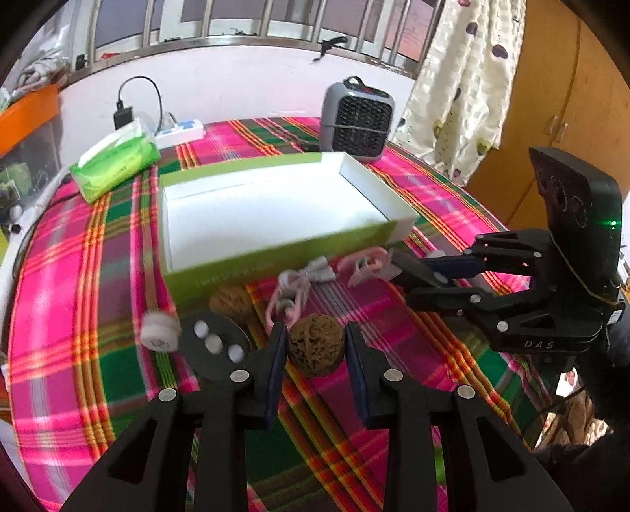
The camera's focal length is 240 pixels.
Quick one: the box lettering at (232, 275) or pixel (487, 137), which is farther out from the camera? pixel (487, 137)
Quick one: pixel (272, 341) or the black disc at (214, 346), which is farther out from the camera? black disc at (214, 346)
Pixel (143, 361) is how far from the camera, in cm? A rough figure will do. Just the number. 13
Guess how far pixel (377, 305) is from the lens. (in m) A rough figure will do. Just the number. 0.19
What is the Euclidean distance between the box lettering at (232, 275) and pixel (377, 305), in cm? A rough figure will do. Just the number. 12
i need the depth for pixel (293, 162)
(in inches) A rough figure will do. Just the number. 11
